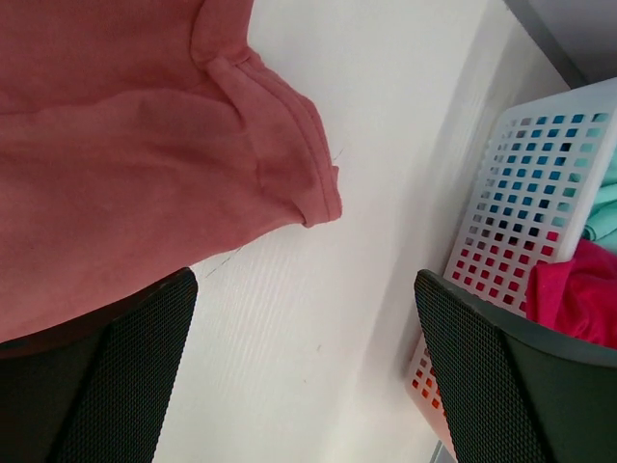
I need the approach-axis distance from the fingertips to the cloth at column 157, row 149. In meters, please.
0.067 m.
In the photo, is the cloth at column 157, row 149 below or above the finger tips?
Above.
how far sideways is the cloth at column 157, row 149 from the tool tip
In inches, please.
2.9 in left.
